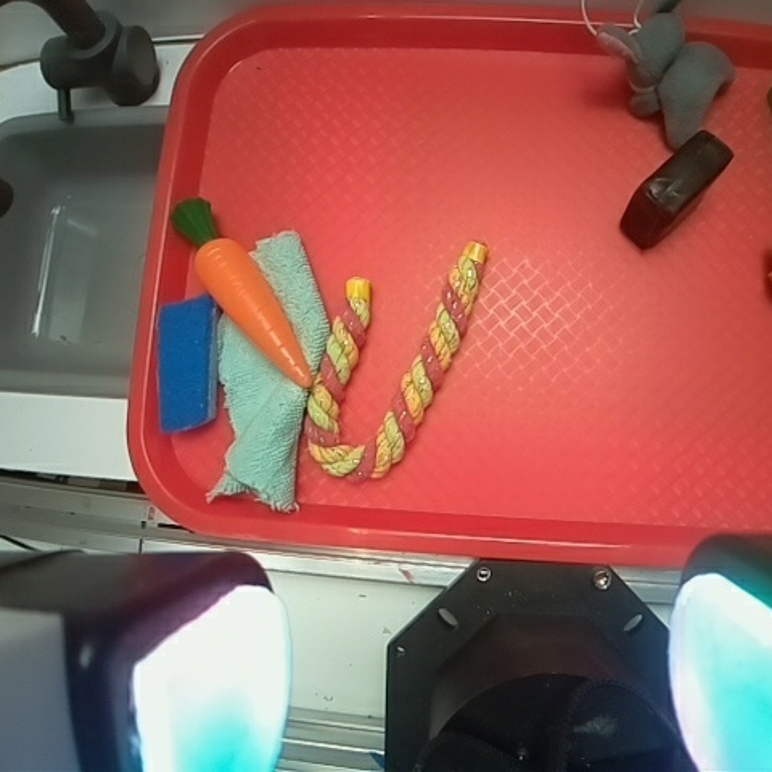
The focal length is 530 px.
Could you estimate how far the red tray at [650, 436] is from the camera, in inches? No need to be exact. 11 in.
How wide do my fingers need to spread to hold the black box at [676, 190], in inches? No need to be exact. 1 in.
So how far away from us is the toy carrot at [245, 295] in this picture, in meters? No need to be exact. 0.27 m.
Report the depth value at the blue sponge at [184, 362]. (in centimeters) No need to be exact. 27 cm.
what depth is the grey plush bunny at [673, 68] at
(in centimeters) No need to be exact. 26 cm.
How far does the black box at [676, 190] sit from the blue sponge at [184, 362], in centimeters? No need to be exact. 26 cm.
